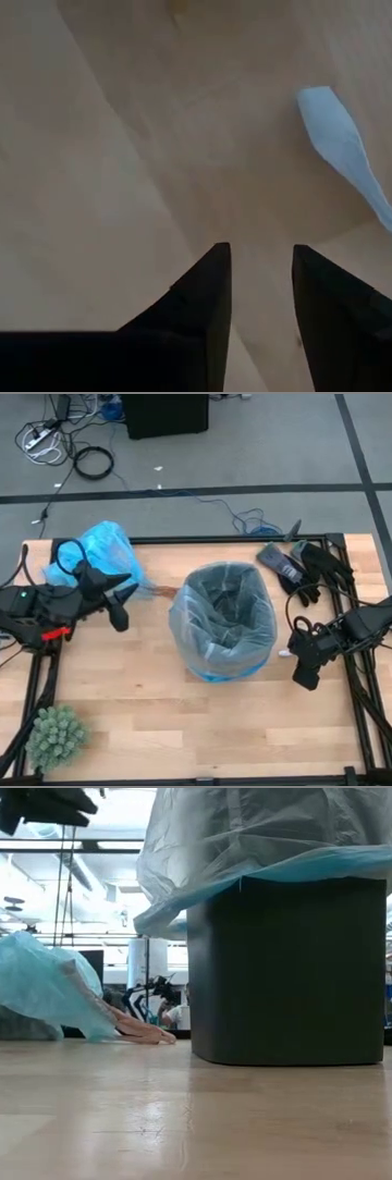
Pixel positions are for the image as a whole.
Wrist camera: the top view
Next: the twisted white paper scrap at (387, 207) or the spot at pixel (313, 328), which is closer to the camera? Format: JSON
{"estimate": "spot at pixel (313, 328)"}

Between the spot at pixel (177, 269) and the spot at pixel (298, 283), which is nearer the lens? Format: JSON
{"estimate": "spot at pixel (298, 283)"}

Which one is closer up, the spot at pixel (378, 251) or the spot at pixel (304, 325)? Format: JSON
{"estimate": "spot at pixel (304, 325)"}

